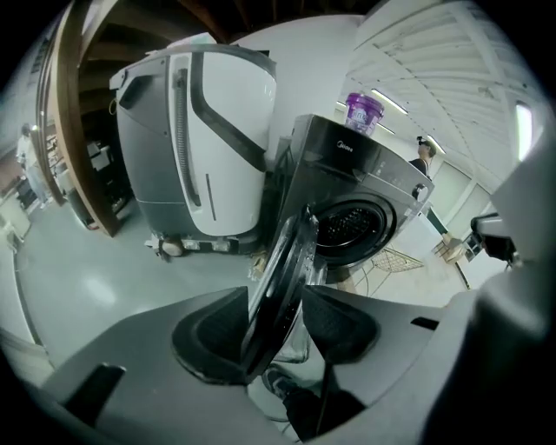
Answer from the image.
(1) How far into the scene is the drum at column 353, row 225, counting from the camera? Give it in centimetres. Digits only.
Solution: 54.9
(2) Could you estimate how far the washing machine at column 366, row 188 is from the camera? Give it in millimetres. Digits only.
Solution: 361
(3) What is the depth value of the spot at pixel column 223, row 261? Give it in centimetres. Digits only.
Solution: 83.7
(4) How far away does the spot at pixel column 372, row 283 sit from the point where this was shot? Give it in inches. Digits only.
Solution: 47.9
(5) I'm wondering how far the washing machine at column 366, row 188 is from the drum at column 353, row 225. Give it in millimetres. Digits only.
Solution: 234
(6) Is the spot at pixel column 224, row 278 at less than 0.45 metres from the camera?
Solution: no
